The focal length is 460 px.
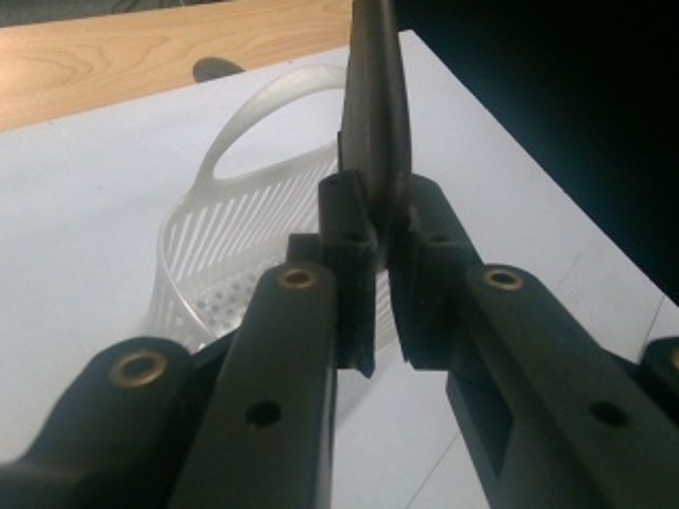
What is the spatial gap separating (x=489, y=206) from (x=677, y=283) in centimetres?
41.4

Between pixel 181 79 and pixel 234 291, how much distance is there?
190mm

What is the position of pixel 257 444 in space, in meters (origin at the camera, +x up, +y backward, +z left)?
(-0.021, -0.051, 0.009)

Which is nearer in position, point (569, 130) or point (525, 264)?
point (525, 264)

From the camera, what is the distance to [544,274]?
40.1 cm

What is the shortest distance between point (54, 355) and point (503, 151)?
0.427 metres

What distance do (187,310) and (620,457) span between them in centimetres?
14.0

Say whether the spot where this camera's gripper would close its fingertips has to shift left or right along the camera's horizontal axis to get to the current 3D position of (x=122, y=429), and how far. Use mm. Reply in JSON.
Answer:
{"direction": "left", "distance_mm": 31}

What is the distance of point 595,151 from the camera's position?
580mm

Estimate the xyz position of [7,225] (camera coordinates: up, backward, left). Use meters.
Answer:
(0.014, -0.233, 0.168)

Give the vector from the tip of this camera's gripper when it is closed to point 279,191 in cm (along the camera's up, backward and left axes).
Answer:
(2.6, -11.7, 3.5)

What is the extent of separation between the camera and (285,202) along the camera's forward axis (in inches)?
9.58

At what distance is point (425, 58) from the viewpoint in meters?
0.498

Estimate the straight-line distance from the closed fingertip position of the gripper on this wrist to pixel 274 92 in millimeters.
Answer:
76

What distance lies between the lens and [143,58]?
1.147 ft

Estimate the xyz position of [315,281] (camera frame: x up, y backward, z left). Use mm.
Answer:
(-5, -80, 4)

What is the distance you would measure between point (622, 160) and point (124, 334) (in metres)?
0.599

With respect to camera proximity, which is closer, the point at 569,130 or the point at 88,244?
the point at 88,244

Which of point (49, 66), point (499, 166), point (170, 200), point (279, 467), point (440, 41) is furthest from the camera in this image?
point (440, 41)

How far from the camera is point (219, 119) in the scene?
0.327 metres

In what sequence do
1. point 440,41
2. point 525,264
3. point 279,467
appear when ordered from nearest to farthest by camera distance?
point 279,467
point 525,264
point 440,41

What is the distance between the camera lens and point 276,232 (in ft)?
0.927

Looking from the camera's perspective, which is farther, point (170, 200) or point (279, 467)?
point (170, 200)

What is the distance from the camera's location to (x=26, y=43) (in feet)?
1.025

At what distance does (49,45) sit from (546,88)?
1.689ft

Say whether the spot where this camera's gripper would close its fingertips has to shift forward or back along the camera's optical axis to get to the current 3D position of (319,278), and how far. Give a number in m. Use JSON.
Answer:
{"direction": "back", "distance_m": 0.027}

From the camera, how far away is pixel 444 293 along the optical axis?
0.086 metres
